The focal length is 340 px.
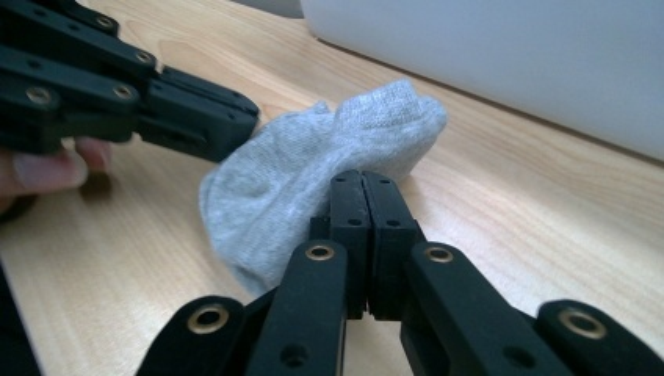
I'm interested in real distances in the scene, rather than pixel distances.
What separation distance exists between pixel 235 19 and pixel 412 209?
0.701ft

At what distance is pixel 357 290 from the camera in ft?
0.251

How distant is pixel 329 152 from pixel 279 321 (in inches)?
2.12

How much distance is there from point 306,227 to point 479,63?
0.123 m

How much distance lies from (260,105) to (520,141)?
0.135 m

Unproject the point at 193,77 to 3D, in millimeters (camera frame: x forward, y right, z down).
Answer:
(134, -55, -44)

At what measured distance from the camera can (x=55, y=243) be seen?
15.1 centimetres

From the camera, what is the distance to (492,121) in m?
0.165

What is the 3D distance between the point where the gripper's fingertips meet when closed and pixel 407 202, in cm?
3.8

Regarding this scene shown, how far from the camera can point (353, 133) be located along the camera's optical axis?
0.094 meters

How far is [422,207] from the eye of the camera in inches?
5.54

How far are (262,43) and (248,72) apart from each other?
34 millimetres

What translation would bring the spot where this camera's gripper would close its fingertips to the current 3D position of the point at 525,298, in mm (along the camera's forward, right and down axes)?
(2, 57, 31)

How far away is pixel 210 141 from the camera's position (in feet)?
0.430

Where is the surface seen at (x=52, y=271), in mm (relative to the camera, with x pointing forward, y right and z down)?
(142, -118, 36)

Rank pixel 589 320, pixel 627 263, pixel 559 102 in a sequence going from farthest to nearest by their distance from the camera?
1. pixel 559 102
2. pixel 627 263
3. pixel 589 320

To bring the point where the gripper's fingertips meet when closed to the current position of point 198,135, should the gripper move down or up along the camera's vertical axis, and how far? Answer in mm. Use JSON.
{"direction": "up", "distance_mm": 26}

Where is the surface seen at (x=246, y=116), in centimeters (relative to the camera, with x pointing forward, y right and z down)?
(13.1, -3.3, -2.7)

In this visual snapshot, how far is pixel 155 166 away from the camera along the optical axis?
0.571ft

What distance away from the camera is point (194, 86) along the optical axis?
0.131m

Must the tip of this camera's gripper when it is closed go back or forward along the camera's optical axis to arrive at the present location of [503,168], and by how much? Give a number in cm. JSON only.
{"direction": "forward", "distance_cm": 3.6}

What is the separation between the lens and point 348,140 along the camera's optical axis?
0.094m

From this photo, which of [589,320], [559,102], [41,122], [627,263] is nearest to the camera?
[589,320]

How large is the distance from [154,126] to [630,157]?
7.55 inches

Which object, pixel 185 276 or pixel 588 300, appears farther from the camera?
pixel 185 276

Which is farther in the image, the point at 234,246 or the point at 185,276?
the point at 185,276

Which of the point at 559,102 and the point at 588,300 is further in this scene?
the point at 559,102
